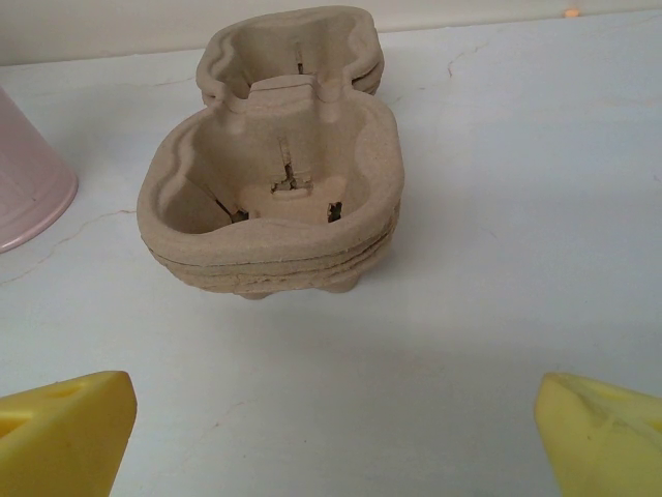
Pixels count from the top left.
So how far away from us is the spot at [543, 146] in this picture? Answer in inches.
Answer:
9.5 inches.
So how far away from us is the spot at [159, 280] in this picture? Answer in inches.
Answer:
8.8 inches.
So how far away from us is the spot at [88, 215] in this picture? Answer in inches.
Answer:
10.6 inches.
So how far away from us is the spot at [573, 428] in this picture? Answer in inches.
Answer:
3.2 inches.
